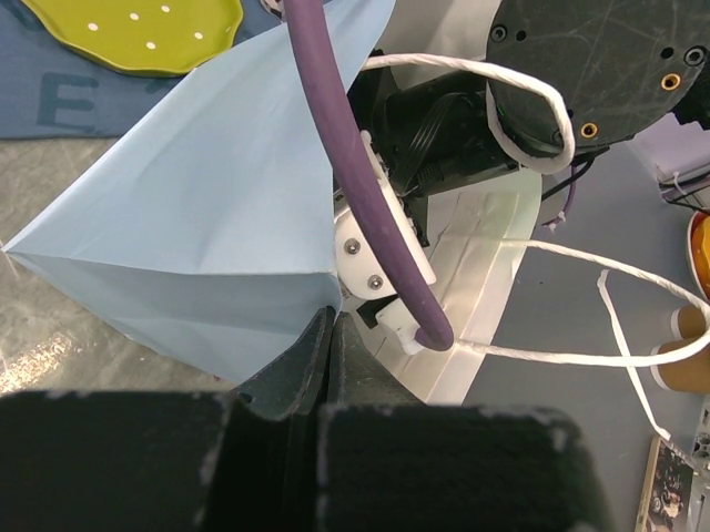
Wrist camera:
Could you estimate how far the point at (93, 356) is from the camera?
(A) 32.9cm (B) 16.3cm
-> (A)
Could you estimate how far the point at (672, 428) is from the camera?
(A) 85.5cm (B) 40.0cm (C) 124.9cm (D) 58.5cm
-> (D)
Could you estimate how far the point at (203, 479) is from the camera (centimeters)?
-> 3.2cm.
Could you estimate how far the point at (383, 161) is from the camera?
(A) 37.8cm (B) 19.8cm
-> (B)
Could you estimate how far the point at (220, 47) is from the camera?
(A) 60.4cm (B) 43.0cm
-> (B)
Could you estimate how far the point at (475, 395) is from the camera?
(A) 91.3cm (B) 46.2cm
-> (B)
